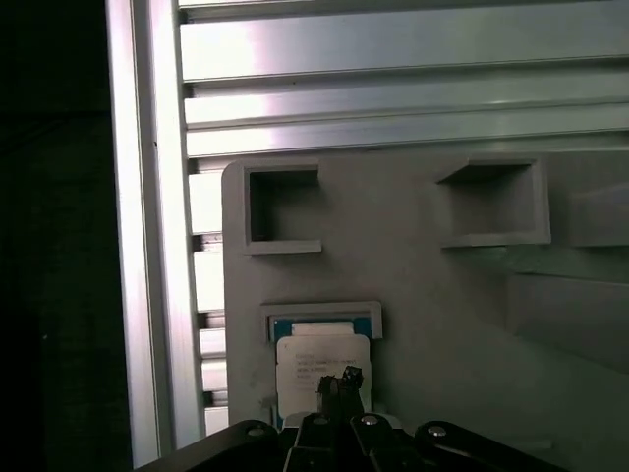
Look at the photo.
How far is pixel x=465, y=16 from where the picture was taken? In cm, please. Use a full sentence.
The z-distance from the camera to pixel x=465, y=16 is 20.5 centimeters.

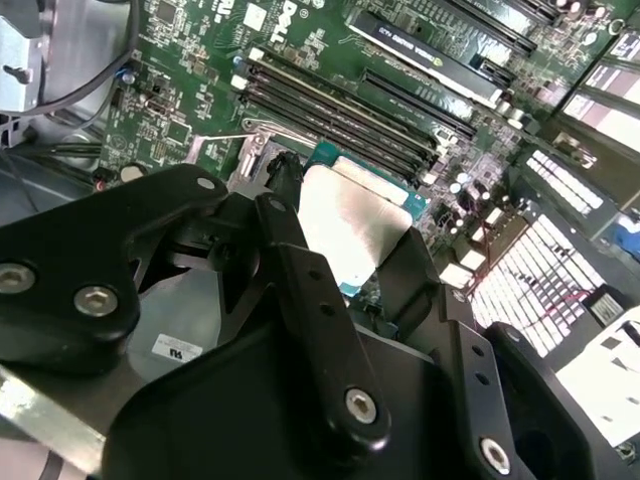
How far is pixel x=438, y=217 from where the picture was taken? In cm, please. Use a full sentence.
The z-distance from the camera to pixel x=438, y=217 is 32.5 centimeters.

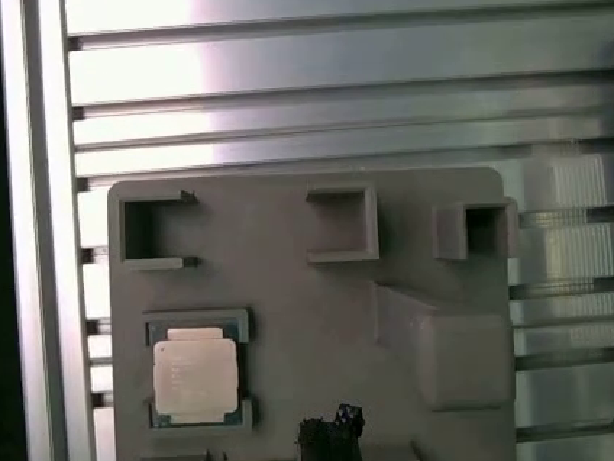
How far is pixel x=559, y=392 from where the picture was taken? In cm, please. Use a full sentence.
The z-distance from the camera to pixel x=559, y=392 is 32.7 centimeters.

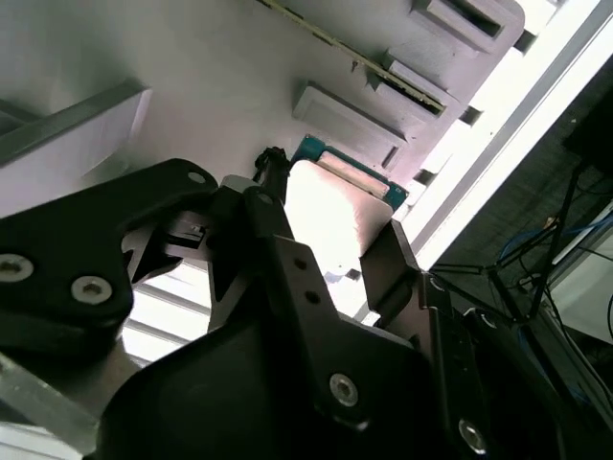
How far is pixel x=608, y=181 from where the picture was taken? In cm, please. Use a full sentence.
The z-distance from the camera to pixel x=608, y=181 is 108.9 centimeters.

